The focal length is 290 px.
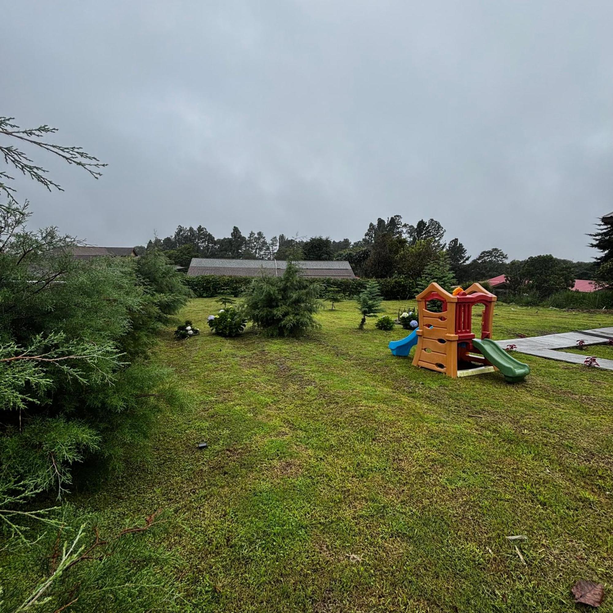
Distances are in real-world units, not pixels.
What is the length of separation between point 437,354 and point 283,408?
2.49m

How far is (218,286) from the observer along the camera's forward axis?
19109 mm

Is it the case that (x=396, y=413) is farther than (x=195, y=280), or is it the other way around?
(x=195, y=280)

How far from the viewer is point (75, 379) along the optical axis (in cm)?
149

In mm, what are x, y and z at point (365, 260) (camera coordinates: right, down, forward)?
(7779, -6082, 37781)

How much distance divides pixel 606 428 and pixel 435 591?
8.05 ft

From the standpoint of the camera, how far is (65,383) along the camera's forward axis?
1442mm

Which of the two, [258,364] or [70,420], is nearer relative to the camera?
[70,420]

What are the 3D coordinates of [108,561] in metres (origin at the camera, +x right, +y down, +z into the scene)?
(-0.55, 0.71, 0.80)

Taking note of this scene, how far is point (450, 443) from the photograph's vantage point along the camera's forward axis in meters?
2.24

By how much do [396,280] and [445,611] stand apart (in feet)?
62.4

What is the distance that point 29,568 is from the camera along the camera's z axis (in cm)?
111

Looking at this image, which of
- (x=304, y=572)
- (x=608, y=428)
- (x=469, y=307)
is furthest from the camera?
(x=469, y=307)

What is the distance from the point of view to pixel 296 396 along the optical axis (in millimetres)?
3193

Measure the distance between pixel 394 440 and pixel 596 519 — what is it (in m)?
1.14

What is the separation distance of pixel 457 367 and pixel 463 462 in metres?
2.44

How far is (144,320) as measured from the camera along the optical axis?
262cm

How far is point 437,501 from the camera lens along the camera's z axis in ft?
5.38

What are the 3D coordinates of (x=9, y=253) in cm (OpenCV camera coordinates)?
(-158, -28, 152)

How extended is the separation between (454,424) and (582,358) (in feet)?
12.7

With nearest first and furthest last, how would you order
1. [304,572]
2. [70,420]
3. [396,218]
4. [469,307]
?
[304,572] → [70,420] → [469,307] → [396,218]

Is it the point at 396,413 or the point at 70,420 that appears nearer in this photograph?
the point at 70,420

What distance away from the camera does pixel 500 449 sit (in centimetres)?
216
